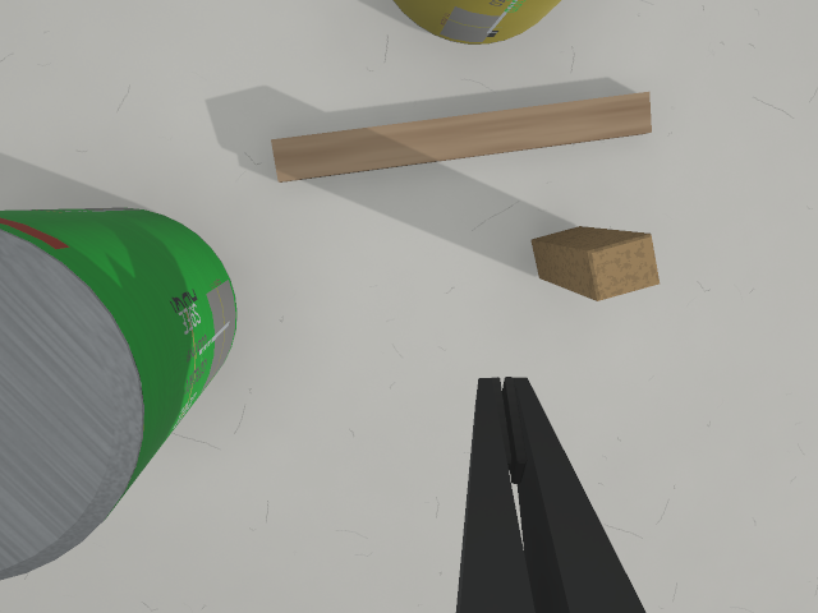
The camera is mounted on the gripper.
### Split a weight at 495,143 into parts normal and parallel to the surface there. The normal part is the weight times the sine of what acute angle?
~90 degrees.

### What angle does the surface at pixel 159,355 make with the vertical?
~0 degrees.

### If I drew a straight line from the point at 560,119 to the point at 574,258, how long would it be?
~0.060 m.

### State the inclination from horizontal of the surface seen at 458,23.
~90 degrees.

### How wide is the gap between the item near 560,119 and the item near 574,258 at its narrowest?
~0.031 m.

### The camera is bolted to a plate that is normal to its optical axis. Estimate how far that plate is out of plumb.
~78 degrees.

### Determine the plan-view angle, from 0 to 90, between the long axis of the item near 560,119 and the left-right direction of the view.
~8 degrees.

